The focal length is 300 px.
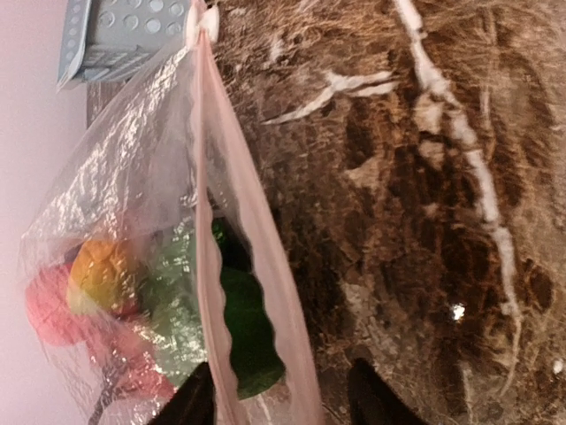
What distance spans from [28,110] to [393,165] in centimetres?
66.5

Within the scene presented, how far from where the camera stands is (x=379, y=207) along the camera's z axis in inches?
4.46

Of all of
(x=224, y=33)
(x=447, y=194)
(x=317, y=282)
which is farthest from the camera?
(x=224, y=33)

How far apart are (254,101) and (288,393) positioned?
178mm

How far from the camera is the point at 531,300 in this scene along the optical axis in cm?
7.3

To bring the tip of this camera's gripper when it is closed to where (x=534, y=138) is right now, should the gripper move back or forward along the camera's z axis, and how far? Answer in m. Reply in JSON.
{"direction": "back", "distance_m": 0.025}

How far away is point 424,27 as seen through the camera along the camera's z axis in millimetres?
86

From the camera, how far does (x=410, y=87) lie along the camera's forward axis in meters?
0.095

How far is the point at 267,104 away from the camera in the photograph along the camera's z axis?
14.9 centimetres

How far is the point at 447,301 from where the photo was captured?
97 mm

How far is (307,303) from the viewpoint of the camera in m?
0.148

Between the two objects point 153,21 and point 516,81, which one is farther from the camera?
point 153,21

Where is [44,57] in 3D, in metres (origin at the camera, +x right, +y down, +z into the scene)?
(-0.487, -0.330, 0.449)

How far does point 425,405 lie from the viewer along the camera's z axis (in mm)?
105

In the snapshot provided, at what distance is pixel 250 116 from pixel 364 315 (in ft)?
0.382

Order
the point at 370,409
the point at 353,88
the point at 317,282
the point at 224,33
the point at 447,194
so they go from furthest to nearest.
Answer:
the point at 224,33
the point at 317,282
the point at 353,88
the point at 447,194
the point at 370,409

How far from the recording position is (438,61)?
86mm

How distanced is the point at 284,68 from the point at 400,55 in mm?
60

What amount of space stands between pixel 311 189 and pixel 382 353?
3.20 inches

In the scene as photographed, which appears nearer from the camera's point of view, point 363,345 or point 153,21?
point 363,345

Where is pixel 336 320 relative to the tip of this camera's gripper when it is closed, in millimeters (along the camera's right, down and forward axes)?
(26, -3, 45)

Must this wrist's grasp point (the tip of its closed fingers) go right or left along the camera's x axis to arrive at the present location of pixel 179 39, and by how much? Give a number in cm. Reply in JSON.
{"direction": "left", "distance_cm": 6.7}

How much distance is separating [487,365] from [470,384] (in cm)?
1.2

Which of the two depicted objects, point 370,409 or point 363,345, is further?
point 363,345

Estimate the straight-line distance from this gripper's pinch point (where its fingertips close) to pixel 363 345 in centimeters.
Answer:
5.2

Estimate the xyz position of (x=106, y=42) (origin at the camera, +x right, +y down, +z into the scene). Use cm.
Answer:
(-9.8, -9.9, 13.7)

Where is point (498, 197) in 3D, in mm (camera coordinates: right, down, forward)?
(72, -5, 80)
